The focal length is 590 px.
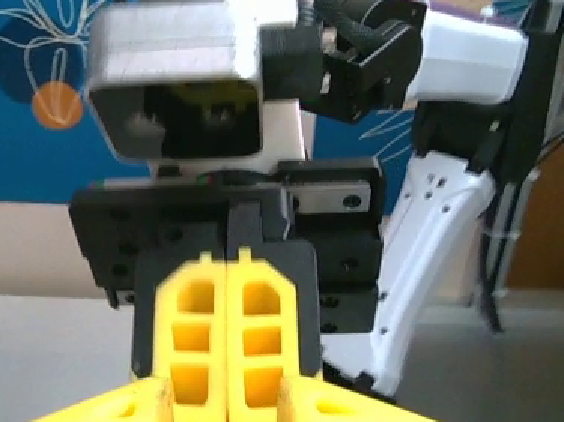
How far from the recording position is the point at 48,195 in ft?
2.409

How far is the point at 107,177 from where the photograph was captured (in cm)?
72.9

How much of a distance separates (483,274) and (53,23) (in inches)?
24.45

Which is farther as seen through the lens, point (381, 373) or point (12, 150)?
point (12, 150)

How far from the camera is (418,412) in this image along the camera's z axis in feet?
2.152

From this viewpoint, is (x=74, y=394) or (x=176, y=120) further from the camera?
(x=74, y=394)

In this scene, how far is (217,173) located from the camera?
0.194 m

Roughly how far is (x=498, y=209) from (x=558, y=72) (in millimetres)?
178

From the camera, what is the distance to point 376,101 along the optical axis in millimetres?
292

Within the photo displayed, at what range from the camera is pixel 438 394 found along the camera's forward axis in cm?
68.3

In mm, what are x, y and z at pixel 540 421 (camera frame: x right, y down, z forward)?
(270, 221, 661)

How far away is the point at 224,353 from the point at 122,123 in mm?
66

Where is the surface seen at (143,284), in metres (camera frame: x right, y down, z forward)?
(-0.040, 0.021, 0.167)

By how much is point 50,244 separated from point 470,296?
0.572 meters

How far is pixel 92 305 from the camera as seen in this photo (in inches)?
29.96

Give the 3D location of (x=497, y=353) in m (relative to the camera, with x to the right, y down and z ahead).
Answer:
(0.259, 0.173, 0.756)

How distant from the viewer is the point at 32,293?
2.614 ft

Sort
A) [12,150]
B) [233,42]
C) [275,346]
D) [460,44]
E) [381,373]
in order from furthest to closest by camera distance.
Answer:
[12,150] → [381,373] → [460,44] → [275,346] → [233,42]

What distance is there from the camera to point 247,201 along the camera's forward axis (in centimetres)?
18.1

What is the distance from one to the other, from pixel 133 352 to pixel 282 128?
0.261 feet

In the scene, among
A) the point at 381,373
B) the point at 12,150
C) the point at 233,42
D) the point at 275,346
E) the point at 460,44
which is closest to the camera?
the point at 233,42

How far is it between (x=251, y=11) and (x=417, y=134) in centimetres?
39.2

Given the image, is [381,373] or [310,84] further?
[381,373]
